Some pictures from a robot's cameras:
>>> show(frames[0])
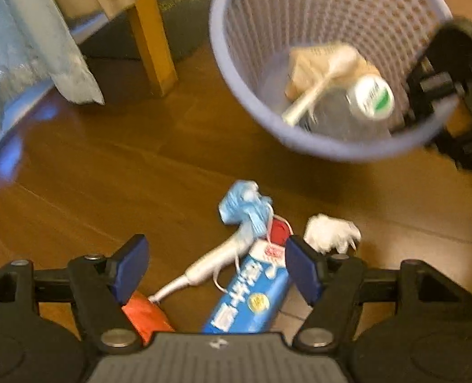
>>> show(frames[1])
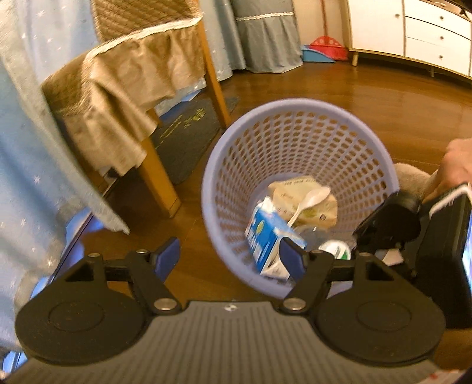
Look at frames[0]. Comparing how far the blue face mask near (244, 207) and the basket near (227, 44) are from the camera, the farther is the blue face mask.
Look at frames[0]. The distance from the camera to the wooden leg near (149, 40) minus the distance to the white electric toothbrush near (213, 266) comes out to 5.4 inches.
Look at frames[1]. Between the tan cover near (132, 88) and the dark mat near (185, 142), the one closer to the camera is the tan cover.
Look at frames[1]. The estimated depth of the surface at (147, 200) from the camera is 24.4 inches.
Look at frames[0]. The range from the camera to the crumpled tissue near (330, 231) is 13.8 inches.
